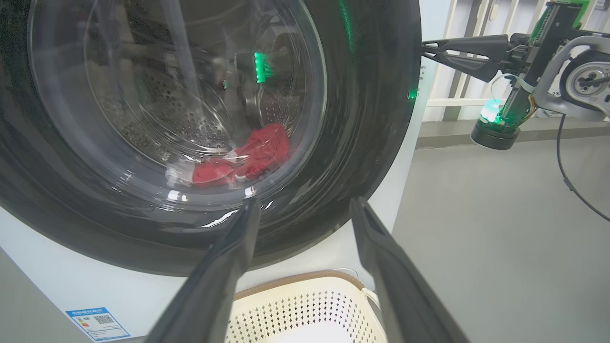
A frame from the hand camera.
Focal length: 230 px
Operator: What is the depth value of the washing machine near <71, 286>? Roughly is fine. Tell me briefly.
Robot: 34 cm or so.
Operator: Work out which of the spot at <430, 249> and the red clothes near <248, 160> is closer to the camera. Tell me briefly.
Robot: The red clothes near <248, 160>.
Operator: From where the camera sits, does the spot at <285, 32> lie nearer than the door near <305, 202>? Reply YES or NO.
Robot: YES
Operator: Can you tell how far the spot at <96, 57> is from the camera? Roughly is fine. Answer in a sentence.
Robot: The depth is 26 cm.
Operator: Which is the far one, the spot at <165, 282> or the spot at <85, 51>? Answer in a sentence.
Robot: The spot at <165, 282> is deeper.
Operator: How far back from the lens is the spot at <71, 54>? Roughly is fine. Tell me briefly.
Robot: Roughly 23 cm.
Operator: What distance is the spot at <294, 252> from the camera at? Roughly is fine. Tell me briefly.
Robot: Depth: 33 cm.
